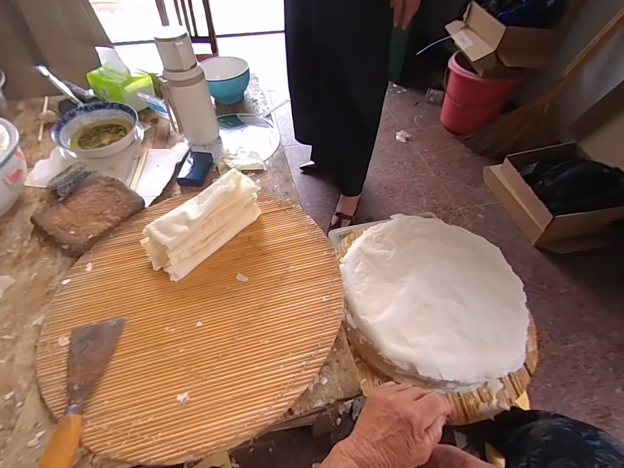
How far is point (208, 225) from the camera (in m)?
0.47
